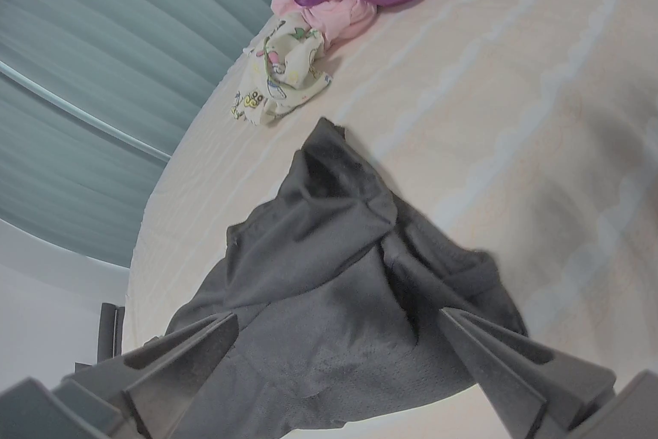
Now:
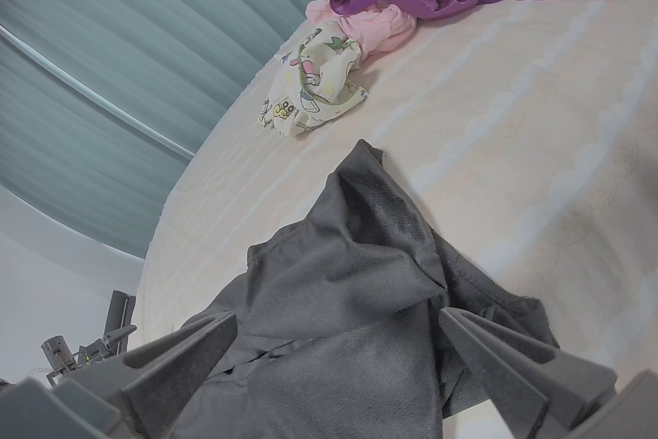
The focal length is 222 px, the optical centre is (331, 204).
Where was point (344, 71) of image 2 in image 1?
[307, 58]
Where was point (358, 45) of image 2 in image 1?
[321, 34]
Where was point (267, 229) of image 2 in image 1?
[244, 211]
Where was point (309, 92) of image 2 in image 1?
[275, 80]
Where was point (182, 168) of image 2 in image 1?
[159, 170]
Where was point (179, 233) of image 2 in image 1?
[161, 234]
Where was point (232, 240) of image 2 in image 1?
[213, 229]
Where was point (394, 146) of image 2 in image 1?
[355, 122]
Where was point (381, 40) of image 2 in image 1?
[342, 28]
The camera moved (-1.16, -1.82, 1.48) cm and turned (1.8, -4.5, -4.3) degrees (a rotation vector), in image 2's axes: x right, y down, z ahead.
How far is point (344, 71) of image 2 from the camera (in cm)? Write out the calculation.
In image 1: (307, 58)
Lens distortion: too large to triangulate
Depth by eye ≈ 23.2 cm
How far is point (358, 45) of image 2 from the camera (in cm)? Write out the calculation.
In image 1: (321, 34)
Lens distortion: too large to triangulate
Depth by eye ≈ 26.3 cm
